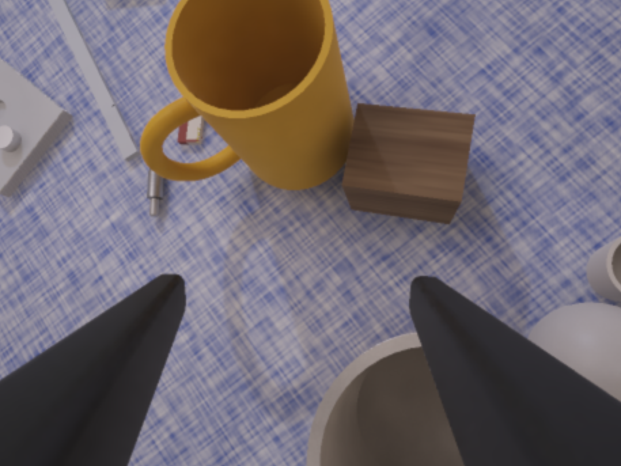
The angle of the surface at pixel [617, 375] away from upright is 84 deg.
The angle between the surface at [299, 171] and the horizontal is 90 deg.
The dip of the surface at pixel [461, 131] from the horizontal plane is 0 deg.
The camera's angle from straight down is 14 deg.
